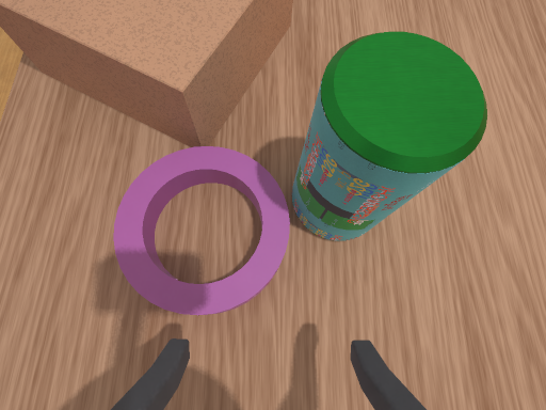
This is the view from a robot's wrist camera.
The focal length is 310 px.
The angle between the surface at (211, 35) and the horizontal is 0°.
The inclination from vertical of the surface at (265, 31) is 0°.
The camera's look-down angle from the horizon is 71°.
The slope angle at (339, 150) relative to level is 90°.
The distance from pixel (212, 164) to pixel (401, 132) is 5 inches.
